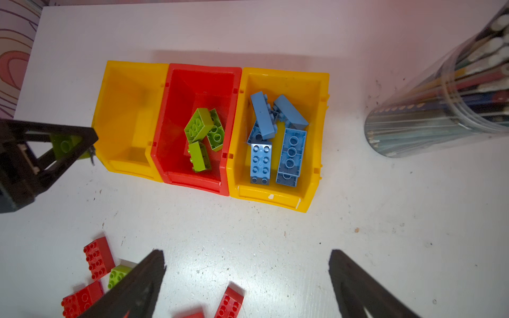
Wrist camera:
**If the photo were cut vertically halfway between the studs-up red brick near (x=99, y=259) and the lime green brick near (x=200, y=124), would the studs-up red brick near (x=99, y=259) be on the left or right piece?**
left

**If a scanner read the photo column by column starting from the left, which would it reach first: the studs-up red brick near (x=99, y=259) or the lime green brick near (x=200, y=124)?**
the studs-up red brick

